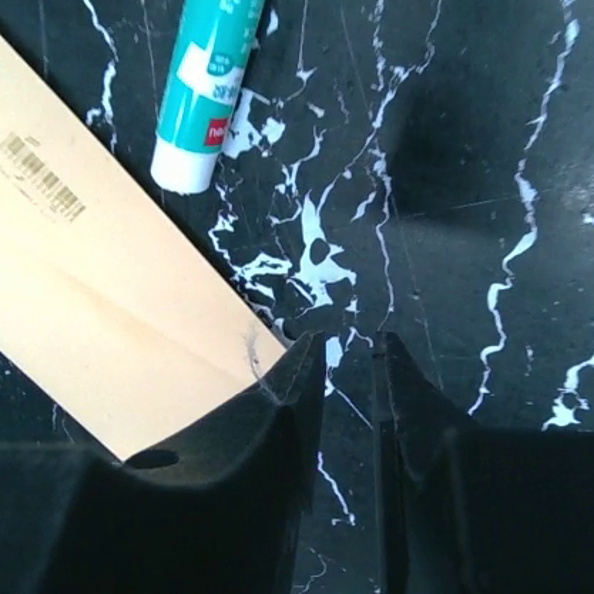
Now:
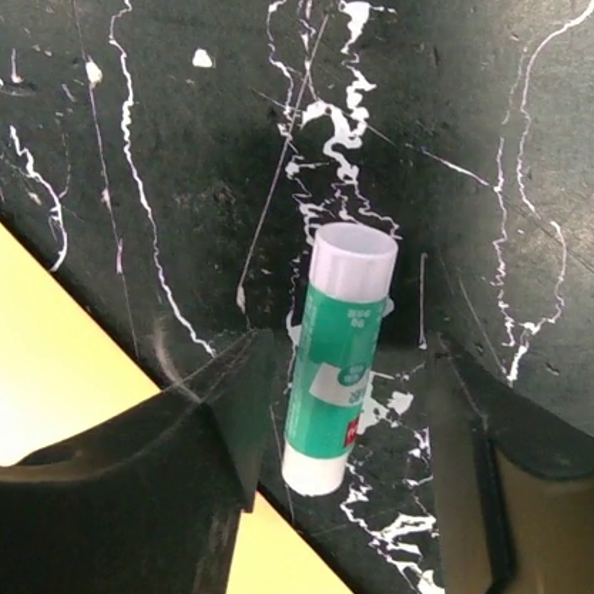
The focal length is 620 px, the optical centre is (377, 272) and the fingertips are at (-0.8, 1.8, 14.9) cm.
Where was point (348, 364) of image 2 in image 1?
[214, 50]
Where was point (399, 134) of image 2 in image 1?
out of view
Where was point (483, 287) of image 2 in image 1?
[362, 20]
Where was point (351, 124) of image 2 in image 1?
out of view
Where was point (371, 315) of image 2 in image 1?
[240, 3]
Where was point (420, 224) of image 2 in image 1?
out of view
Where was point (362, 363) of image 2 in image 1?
[229, 55]
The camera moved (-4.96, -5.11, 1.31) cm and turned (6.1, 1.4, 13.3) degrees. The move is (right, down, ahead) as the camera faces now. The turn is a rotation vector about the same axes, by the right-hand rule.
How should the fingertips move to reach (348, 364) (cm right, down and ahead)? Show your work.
Same point in image 1: (214, 50)
Lens distortion: small
With the camera's turn undone = (214, 50) rotated by (-6.1, -1.4, -13.3) degrees = (164, 164)
Parallax in y = 164 - 364 = -200 px
Pixels from centre = 164 - 272 = -108 px
Depth = (focal length * move down - pixels from centre * move ahead) / parallax = (620 * (-5.11) - (-108) * 1.31) / (-200) = (-3168.2 - (-141.48)) / (-200) = -3026.72 / (-200) = 15.1 cm
Right of the camera = (x - centre x) * depth / focal length = (348 - 377) * 15.1 / 620 = -0.7 cm
Down from the camera = (y - centre y) * depth / focal length = (364 - 272) * 15.1 / 620 = 2.2 cm
Offset = (right, down, depth) - fingertips = (-0.7, 2.2, 15.1) - (-0.8, 1.8, 14.9) = (0.1, 0.4, 0.2) cm
Is that point where the fingertips would close? yes
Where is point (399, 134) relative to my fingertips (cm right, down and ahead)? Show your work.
Same point in image 1: out of view, so can't triangulate
Depth: about 14.6 cm
Right of the camera = (x - centre x) * depth / focal length = (399 - 377) * 14.6 / 620 = 0.5 cm
Down from the camera = (y - centre y) * depth / focal length = (134 - 272) * 14.6 / 620 = -3.2 cm
Offset = (right, down, depth) - fingertips = (0.5, -3.2, 14.6) - (-0.8, 1.8, 14.9) = (1.3, -5.0, -0.3) cm
Is that point where the fingertips would close? no
